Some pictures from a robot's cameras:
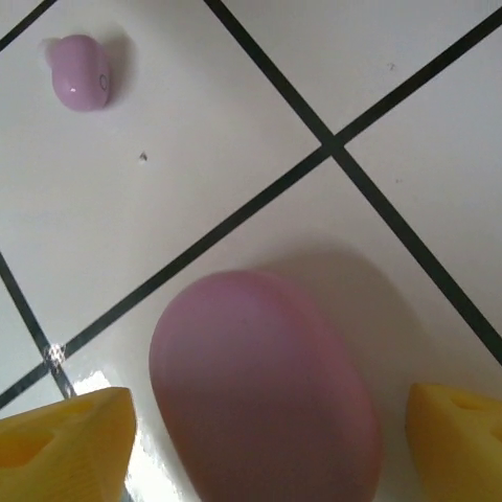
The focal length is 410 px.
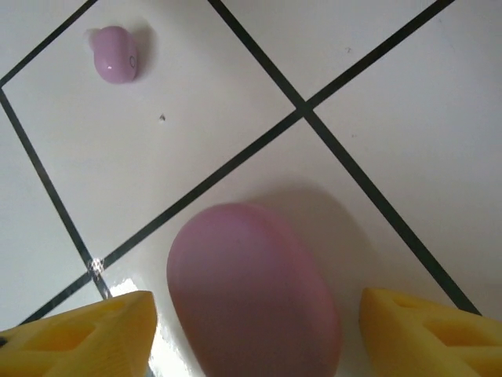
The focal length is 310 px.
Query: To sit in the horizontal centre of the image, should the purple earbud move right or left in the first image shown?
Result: right
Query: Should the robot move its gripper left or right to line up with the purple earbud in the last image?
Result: left
